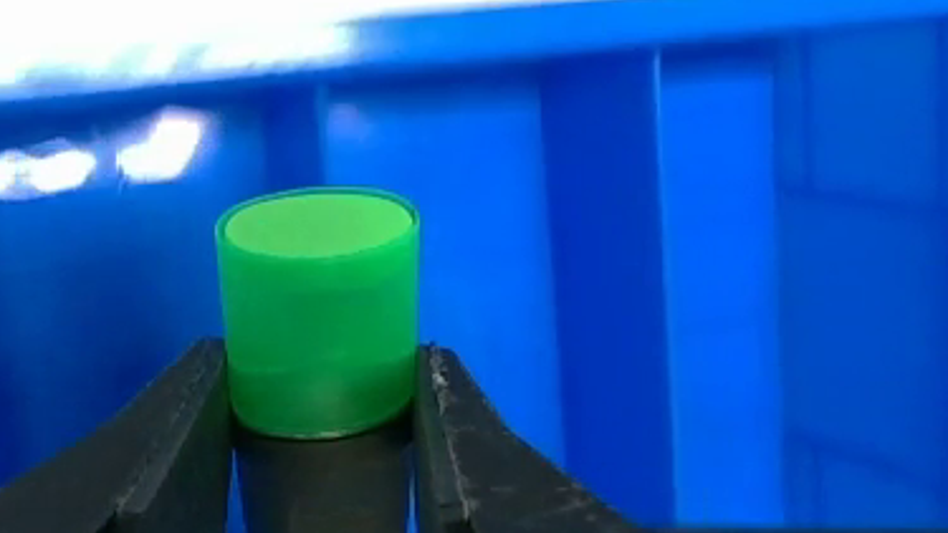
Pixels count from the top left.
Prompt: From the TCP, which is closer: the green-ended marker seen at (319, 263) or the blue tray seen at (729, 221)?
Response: The green-ended marker.

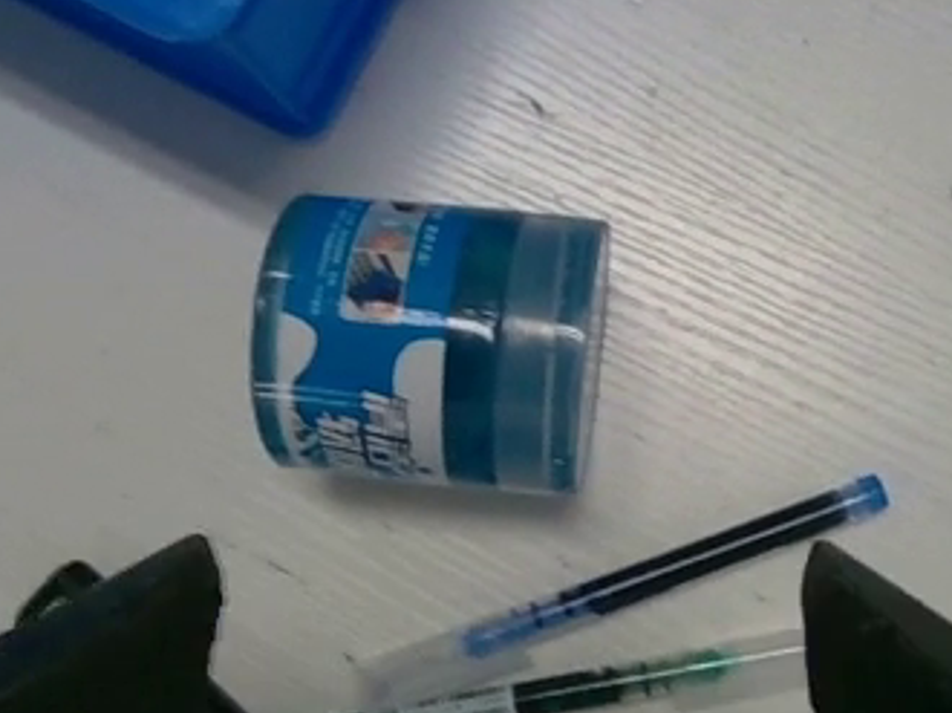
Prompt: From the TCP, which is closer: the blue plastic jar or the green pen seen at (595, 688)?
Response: The blue plastic jar.

